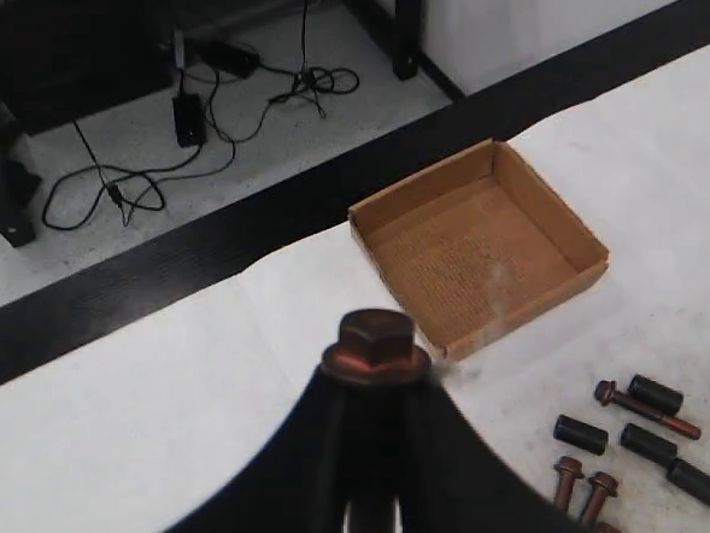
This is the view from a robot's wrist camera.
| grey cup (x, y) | not in frame |
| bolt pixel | (375,341) |
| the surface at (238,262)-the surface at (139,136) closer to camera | the surface at (238,262) |
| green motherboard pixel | not in frame |
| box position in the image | (540,211) |
